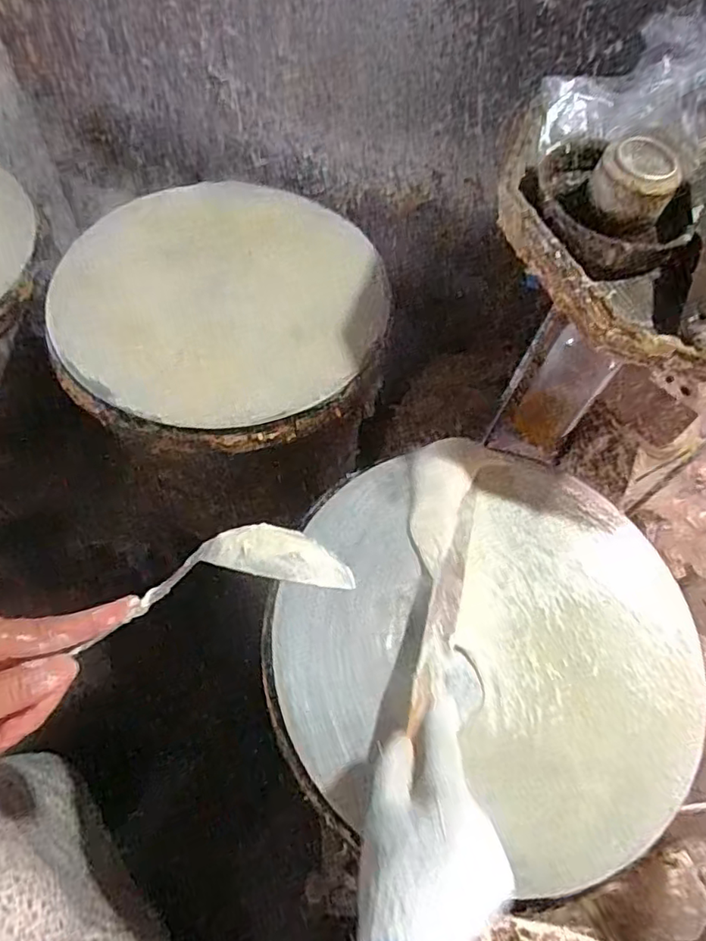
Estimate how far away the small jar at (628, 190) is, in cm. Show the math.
Edges: (632, 136), (632, 230)
True size ≈ 7.8 cm
Size in pixels = 230 - 136 = 94 px
Focal length ≈ 590 px
Depth = focal length · true size / size in pixels = 590 · 7.8 / 94 = 49.0 cm
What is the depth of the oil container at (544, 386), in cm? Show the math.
Edges: (574, 325), (491, 448)
True size ≈ 18.7 cm
Size in pixels = √((574 - 491)² + (448 - 325)²) = 148 px
Depth = focal length · true size / size in pixels = 590 · 18.7 / 148 = 74.5 cm
